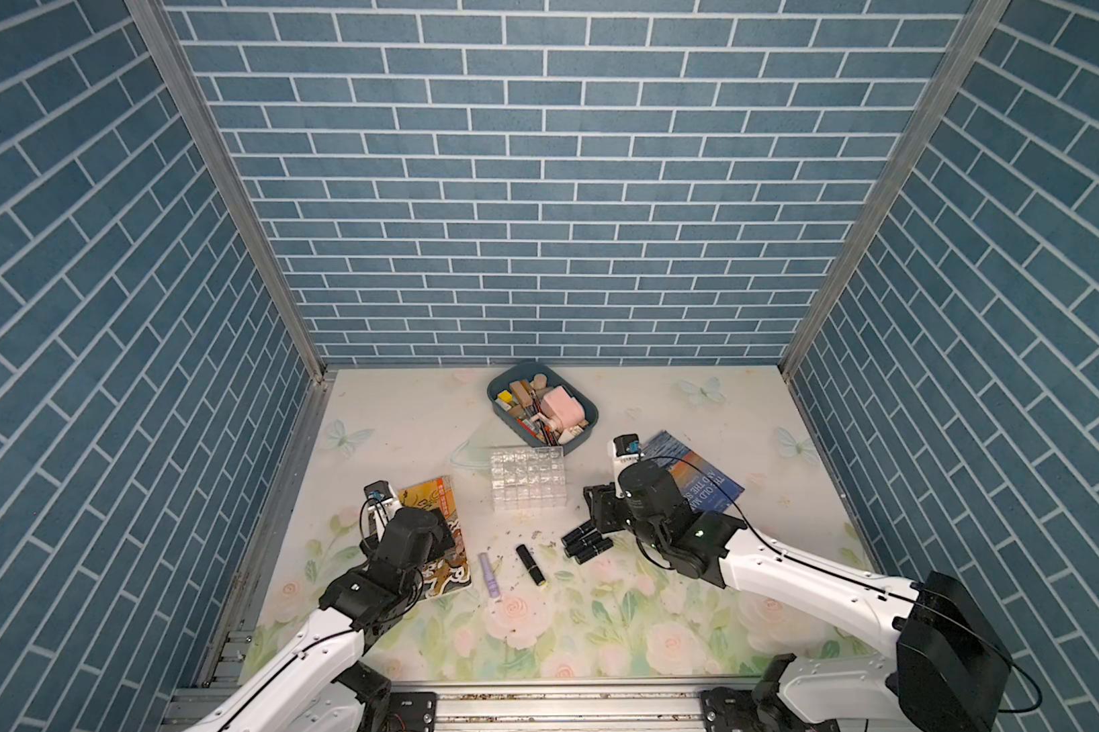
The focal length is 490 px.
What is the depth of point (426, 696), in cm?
76.7
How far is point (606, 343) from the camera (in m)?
1.217
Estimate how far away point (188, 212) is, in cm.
81.5
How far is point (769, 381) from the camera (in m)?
1.223
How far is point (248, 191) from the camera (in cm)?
92.4
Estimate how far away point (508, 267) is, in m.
1.054
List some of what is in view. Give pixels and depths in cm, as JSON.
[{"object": "black lipstick gold band", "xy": [537, 575], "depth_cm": 89.3}, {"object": "teal plastic storage bin", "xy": [536, 401], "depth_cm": 111.8}, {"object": "pink compact in bin", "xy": [557, 404], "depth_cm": 106.8}]
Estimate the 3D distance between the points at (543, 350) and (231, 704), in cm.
92.9
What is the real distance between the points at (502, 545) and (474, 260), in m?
0.584
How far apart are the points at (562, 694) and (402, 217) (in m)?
0.901
